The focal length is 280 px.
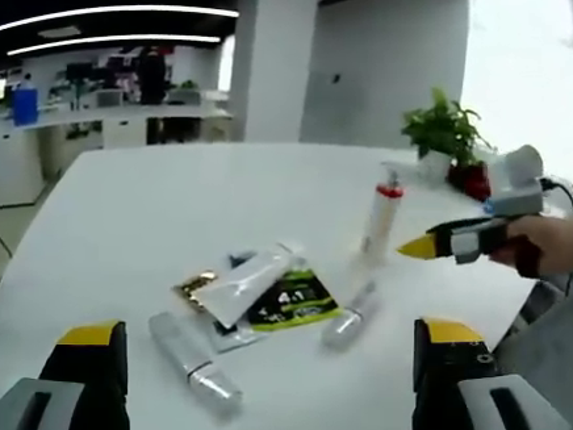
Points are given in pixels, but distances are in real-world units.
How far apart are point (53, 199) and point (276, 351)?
2.009ft

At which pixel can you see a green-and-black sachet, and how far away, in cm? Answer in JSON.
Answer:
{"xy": [293, 300], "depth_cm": 34.8}

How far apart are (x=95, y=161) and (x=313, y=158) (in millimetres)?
823

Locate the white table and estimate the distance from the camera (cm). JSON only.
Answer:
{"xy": [157, 197], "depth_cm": 57.7}

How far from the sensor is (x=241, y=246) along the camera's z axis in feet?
1.480

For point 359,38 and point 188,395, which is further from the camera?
point 359,38

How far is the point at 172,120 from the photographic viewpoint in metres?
2.835

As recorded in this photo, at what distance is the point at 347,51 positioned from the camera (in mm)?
2979

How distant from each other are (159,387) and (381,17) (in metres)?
3.495

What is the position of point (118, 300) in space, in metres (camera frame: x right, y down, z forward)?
(-0.207, 0.110, 0.290)

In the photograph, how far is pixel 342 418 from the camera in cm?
20.3

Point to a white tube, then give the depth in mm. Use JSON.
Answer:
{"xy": [246, 280], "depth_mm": 327}

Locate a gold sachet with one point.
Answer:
(197, 280)

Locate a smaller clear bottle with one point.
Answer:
[347,324]

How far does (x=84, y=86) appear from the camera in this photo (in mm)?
3774

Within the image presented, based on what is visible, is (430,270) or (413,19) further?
(413,19)

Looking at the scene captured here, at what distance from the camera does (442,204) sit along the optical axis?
0.806 metres

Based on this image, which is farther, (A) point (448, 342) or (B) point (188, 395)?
(B) point (188, 395)

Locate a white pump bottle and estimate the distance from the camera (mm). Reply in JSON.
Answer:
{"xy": [380, 218], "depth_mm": 420}

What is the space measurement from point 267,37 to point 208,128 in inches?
48.32

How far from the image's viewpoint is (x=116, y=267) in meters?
0.344

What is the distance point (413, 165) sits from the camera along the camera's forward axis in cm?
130.2

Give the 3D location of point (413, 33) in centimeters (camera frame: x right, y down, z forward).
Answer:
(135.2, -182.7, 219.2)
